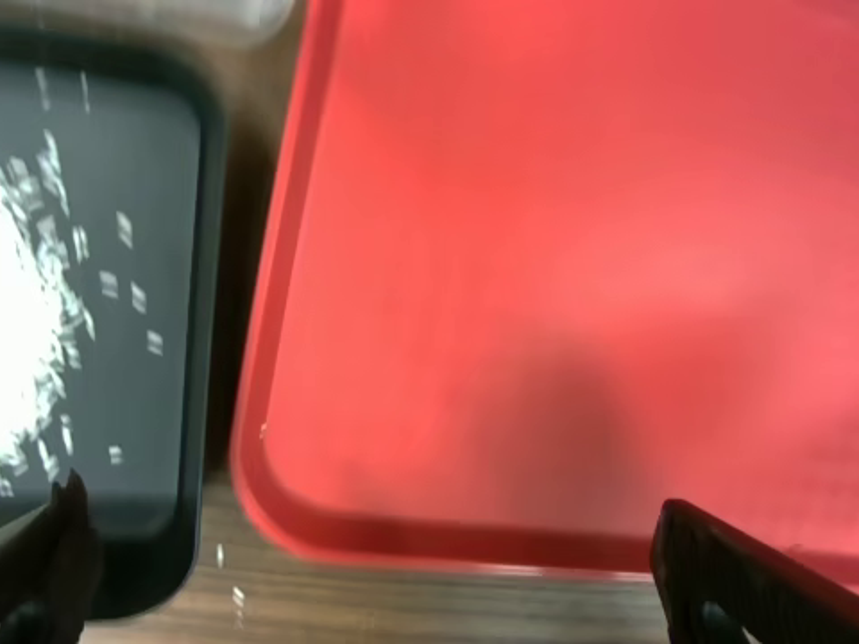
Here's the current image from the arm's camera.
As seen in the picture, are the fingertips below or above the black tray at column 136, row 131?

Below

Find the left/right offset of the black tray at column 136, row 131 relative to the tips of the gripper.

Left by 3.4 inches

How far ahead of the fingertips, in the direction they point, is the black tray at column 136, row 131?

~5.7 inches

